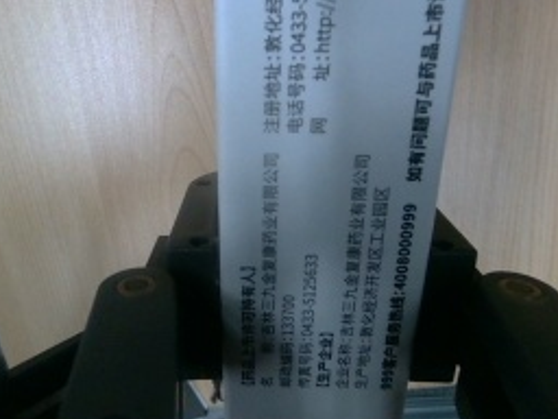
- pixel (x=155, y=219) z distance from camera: 25 cm.
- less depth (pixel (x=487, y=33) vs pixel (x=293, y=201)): Pixel (x=293, y=201).
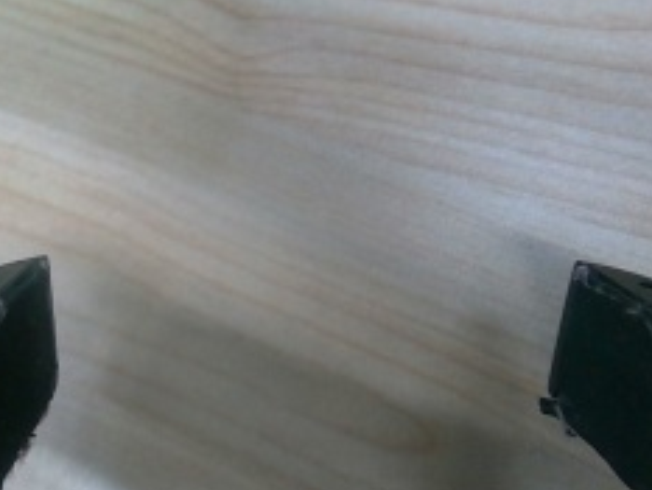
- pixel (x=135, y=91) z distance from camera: 12 cm.
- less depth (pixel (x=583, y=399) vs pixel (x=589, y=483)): Pixel (x=583, y=399).
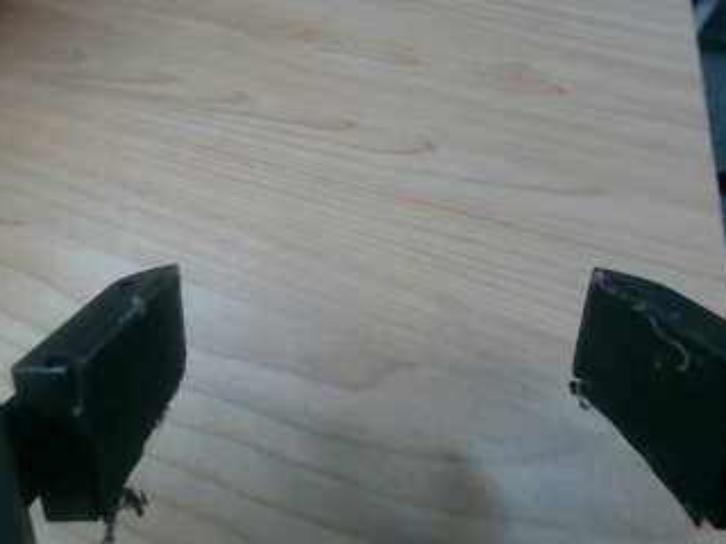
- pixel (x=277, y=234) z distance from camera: 16 cm.
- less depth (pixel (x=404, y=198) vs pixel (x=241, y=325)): Pixel (x=241, y=325).
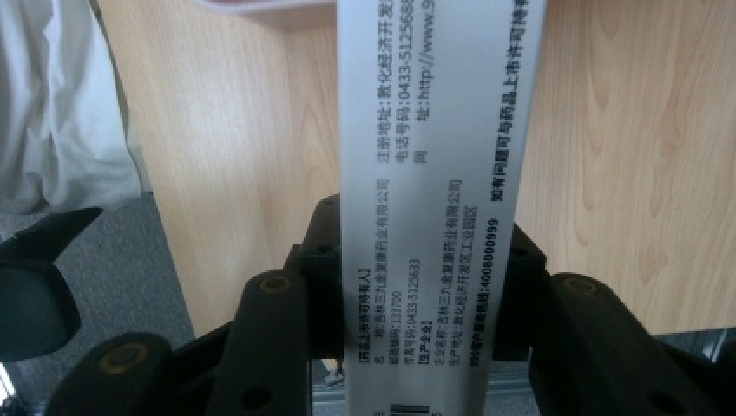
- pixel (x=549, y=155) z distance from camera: 30 cm.
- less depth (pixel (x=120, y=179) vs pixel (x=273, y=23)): Pixel (x=273, y=23).
